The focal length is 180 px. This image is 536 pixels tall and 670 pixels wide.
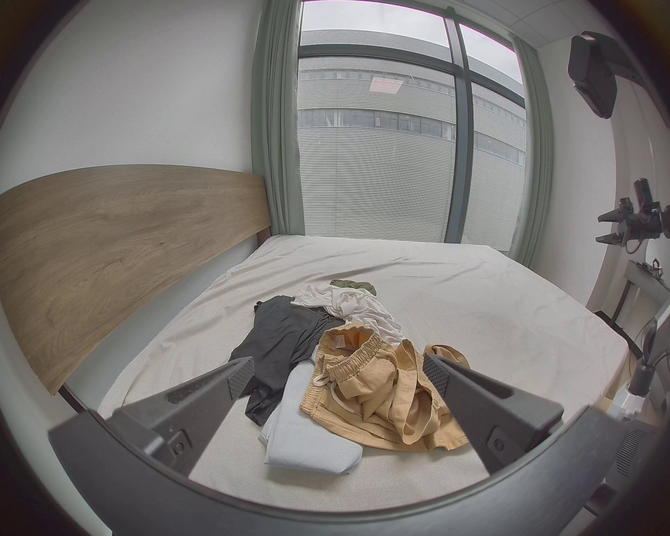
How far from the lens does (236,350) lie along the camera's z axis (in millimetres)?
355

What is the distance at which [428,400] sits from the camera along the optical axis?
0.243 m

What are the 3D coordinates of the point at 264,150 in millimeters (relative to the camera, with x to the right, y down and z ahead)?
(-516, -863, 1136)

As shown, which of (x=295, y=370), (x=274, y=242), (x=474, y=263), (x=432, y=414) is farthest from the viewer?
(x=274, y=242)

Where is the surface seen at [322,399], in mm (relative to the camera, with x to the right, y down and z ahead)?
(-21, 232, 278)

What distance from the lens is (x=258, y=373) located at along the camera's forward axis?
303 mm

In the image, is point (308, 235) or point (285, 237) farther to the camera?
point (308, 235)

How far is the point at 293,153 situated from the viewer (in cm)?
114.9

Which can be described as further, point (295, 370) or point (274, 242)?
point (274, 242)

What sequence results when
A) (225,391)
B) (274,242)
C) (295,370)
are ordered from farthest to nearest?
(274,242) → (295,370) → (225,391)

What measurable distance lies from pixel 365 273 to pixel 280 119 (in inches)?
47.98

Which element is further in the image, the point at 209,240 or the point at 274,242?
the point at 274,242

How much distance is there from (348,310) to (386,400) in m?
0.256

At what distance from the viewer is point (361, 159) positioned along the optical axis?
1.327 meters

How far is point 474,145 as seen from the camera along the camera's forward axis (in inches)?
43.88

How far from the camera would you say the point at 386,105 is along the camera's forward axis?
1.131 meters

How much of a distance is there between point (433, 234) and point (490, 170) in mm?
821

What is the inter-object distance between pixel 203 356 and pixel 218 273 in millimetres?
538

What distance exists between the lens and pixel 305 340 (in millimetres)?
400

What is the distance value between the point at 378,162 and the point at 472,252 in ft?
3.364

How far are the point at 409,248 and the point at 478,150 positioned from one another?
114.7 cm

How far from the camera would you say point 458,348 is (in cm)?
40.6

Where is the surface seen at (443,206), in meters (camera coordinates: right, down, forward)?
(0.991, -0.567, 1.442)
